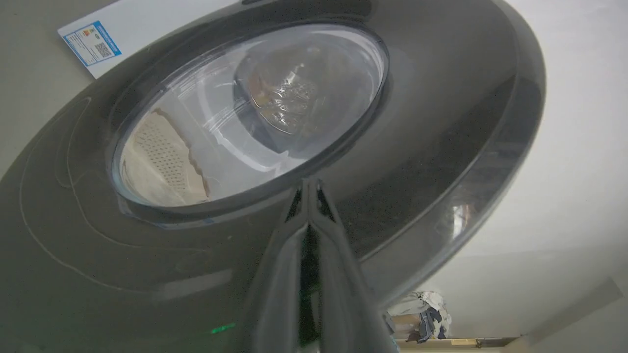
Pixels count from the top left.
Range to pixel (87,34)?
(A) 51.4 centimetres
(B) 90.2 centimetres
A
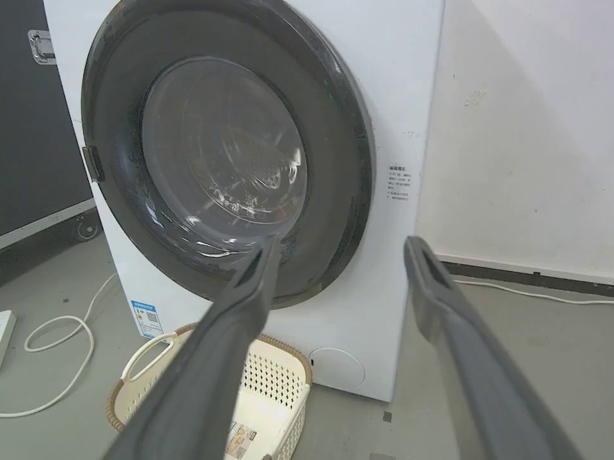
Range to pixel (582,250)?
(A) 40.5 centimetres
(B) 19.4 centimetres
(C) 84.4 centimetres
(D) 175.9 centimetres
C
